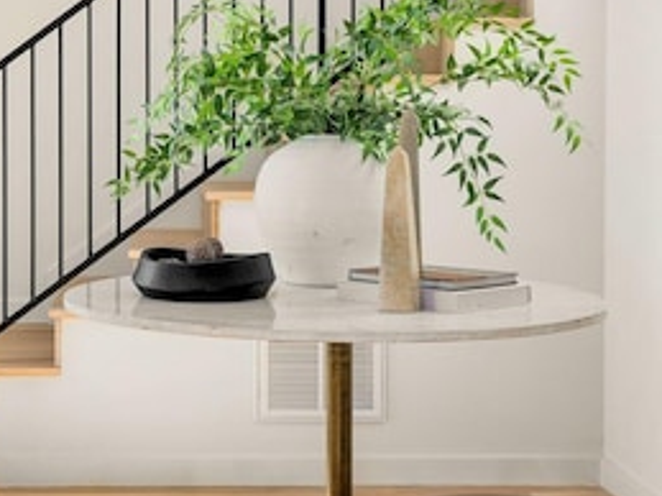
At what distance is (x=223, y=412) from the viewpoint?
4.36 m

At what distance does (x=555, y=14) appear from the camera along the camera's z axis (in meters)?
4.36

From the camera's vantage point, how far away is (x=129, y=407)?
4.31m

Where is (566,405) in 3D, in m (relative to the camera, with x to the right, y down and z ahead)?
(0.75, 0.50, 4.50)

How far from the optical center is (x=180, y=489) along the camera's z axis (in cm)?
430

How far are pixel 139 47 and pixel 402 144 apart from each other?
9.35ft

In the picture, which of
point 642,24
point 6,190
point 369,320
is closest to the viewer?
point 369,320

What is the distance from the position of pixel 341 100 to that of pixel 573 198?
1.76 metres

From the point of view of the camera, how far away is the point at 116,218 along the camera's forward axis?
521cm

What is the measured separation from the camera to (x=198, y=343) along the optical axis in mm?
4349

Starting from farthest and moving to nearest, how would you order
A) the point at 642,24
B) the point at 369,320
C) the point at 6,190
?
the point at 6,190, the point at 642,24, the point at 369,320

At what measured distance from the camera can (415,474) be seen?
4.45 m

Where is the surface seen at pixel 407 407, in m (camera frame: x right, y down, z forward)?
(0.24, 0.51, 4.46)

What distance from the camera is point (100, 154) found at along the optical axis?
5.23 m

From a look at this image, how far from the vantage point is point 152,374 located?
170 inches

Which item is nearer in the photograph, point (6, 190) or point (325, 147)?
point (325, 147)

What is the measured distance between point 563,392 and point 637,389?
0.34 m

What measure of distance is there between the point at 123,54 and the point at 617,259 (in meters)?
2.07

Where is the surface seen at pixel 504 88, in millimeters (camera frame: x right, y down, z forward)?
(551, -513, 4359)

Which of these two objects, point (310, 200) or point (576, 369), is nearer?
point (310, 200)

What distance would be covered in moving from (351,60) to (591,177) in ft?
5.44

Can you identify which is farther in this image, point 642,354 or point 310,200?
point 642,354

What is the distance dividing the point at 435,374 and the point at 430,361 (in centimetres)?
4
